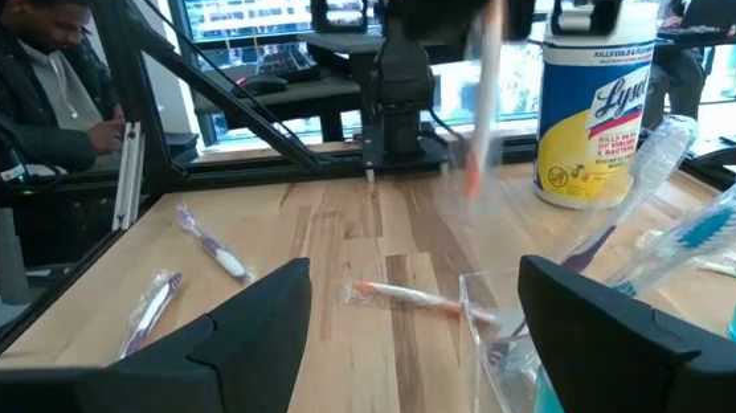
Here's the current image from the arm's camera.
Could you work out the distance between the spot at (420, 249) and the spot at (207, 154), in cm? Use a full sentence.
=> The straight-line distance between the spot at (420, 249) and the spot at (207, 154) is 46.8 cm.
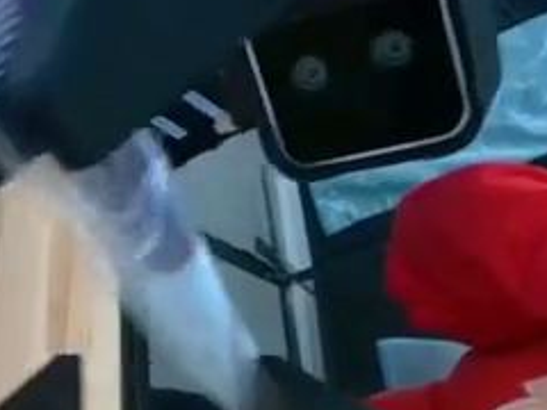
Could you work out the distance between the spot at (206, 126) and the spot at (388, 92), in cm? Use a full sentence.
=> The straight-line distance between the spot at (206, 126) and the spot at (388, 92) is 54.2 cm.
